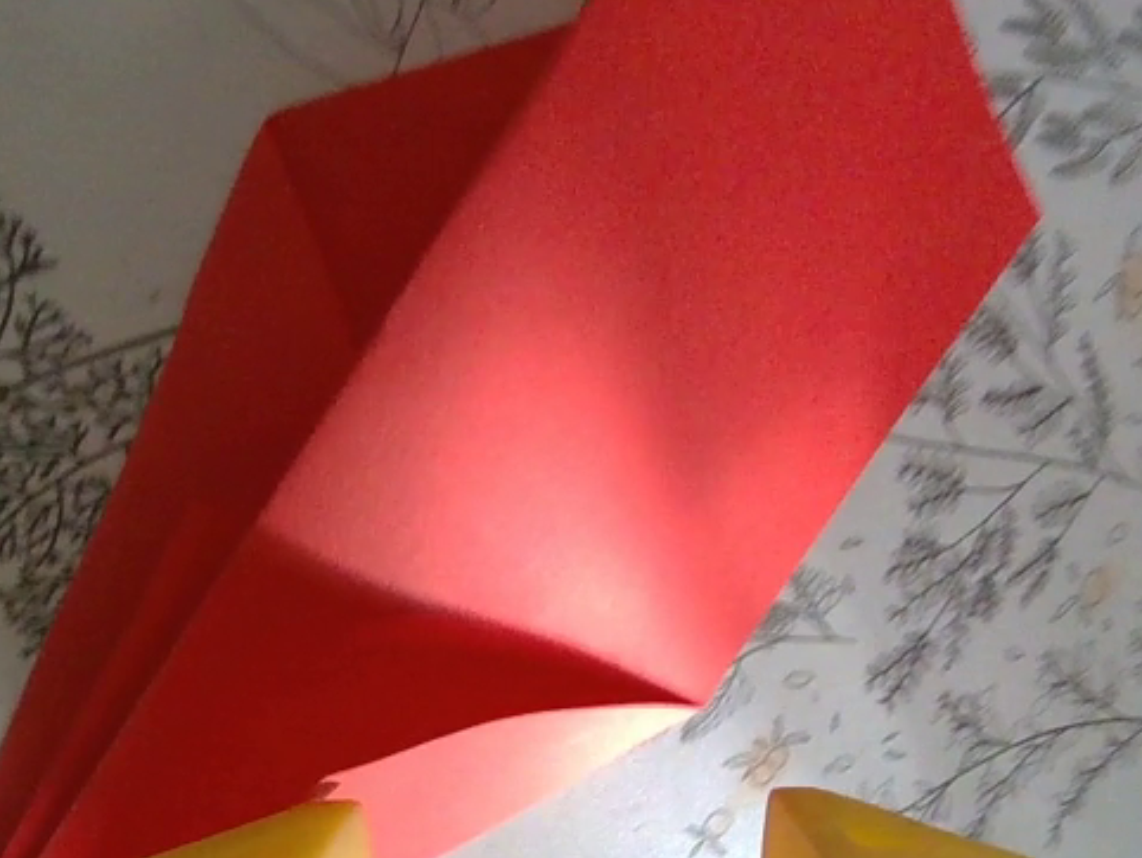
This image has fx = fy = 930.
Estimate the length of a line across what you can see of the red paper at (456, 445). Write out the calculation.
Physical size ≈ 10.2 cm
Endpoints: (202, 270), (740, 641)
Apparent size = √((740 − 202)² + (641 − 270)²) = 654 px
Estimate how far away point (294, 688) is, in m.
0.119
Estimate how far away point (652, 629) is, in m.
0.146
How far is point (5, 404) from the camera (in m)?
0.109
